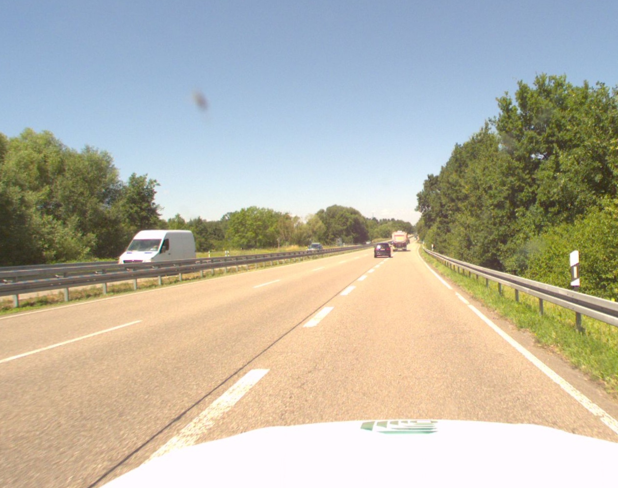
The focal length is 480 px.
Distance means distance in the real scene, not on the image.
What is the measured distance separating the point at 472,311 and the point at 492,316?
30.9 inches

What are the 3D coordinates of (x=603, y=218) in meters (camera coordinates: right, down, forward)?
(6.66, -0.56, 9.72)

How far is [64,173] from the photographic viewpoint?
2018 inches

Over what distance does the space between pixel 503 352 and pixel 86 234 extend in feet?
170

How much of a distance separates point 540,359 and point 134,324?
805 cm

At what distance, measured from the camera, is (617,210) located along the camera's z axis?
8352mm

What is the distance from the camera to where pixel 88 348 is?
812 centimetres

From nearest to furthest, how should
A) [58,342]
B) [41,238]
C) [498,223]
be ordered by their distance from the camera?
[58,342] → [498,223] → [41,238]

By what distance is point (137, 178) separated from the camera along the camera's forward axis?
65.1 m

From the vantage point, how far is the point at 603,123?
14.7m

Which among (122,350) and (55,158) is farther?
(55,158)

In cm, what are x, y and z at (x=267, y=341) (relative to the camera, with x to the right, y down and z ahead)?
(-58, 156, 799)

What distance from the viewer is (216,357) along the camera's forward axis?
6933mm

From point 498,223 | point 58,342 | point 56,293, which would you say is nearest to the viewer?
point 58,342

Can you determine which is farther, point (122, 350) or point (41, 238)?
point (41, 238)

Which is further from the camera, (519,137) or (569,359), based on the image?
(519,137)

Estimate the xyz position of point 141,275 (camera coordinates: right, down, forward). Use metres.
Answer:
(-6.46, 1.26, 20.81)

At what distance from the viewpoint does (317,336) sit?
26.9 ft

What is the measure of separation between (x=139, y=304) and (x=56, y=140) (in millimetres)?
45761

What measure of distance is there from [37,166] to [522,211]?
155ft

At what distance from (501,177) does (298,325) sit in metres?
15.8

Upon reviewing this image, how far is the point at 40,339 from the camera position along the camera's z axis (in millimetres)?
9158

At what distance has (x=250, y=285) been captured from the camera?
19.9m
